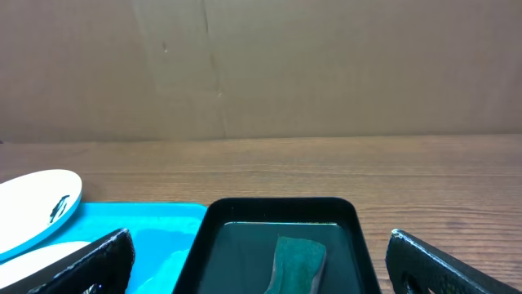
**Question:** How far above or below the gripper's pointing line is the black tray at x=227, y=268 in the wrist camera image?
**Answer:** Estimate: 183 mm down.

**Question:** Is the black tray at x=227, y=268 leftward or rightward of the gripper?
**Answer:** It's left for the black tray at x=227, y=268.

**Question:** Tell me whether the jaws would still fall short of the turquoise tray at x=161, y=224 once pushed 100 mm along their axis. Answer yes or no.
**Answer:** yes

